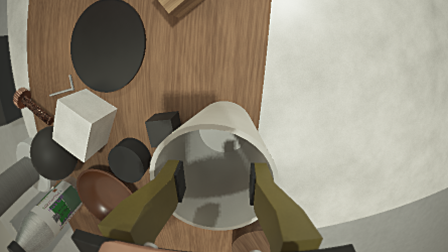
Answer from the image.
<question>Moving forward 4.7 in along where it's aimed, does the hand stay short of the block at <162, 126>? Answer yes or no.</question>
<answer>No.</answer>
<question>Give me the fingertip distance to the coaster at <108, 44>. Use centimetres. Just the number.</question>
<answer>17.4</answer>
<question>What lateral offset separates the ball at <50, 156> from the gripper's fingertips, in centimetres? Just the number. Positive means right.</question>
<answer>-18.9</answer>
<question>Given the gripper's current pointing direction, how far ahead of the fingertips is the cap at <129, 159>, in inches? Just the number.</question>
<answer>2.9</answer>
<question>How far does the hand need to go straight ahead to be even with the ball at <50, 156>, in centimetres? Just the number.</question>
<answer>4.4</answer>
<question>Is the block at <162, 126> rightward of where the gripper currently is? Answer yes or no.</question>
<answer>No.</answer>
